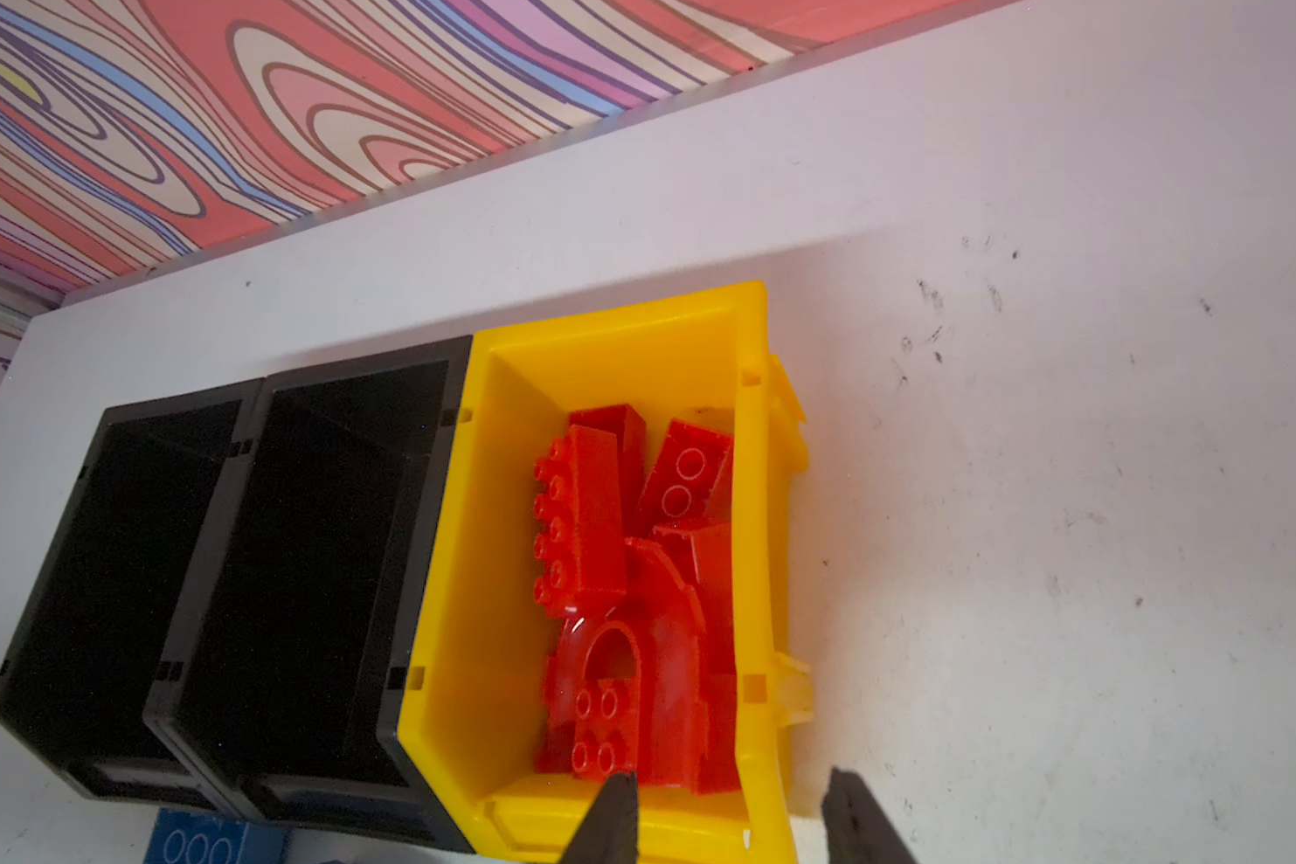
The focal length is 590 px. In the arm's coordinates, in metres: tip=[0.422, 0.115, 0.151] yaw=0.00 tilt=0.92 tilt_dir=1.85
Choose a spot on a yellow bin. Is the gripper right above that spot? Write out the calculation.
Yellow bin: pixel (499, 494)
Where the gripper would land: (844, 767)
Gap right in the picture ~ -0.113 m
Gap up in the picture ~ 0.090 m
Picture right, in the arm's axes = (cos(yaw), sin(yaw)) = (cos(0.00), sin(0.00)) = (1.000, 0.000)
Picture up, in the arm's axes = (-sin(yaw), cos(yaw)) = (0.000, 1.000)
Move = gap right * picture right + gap up * picture up = -0.113 * (1.000, 0.000) + 0.090 * (0.000, 1.000) = (-0.113, 0.090) m
Target = tip + move = (0.422, 0.115) + (-0.113, 0.090) = (0.309, 0.205) m
Length of the move = sqrt((-0.113)**2 + 0.090**2) = 0.144 m
Lined up (within 0.02 m)? 0.144 >= 0.02, so no
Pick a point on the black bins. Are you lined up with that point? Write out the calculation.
Black bins: pixel (354, 369)
Where the gripper would land: (844, 767)
Gap right in the picture ~ -0.185 m
Gap up in the picture ~ 0.147 m
Picture right, in the arm's axes = (cos(yaw), sin(yaw)) = (cos(0.00), sin(0.00)) = (1.000, 0.000)
Picture up, in the arm's axes = (-sin(yaw), cos(yaw)) = (0.000, 1.000)
Move = gap right * picture right + gap up * picture up = -0.185 * (1.000, 0.000) + 0.147 * (0.000, 1.000) = (-0.185, 0.147) m
Target = tip + move = (0.422, 0.115) + (-0.185, 0.147) = (0.237, 0.262) m
Length of the move = sqrt((-0.185)**2 + 0.147**2) = 0.236 m
Lined up (within 0.02 m)? 0.236 >= 0.02, so no
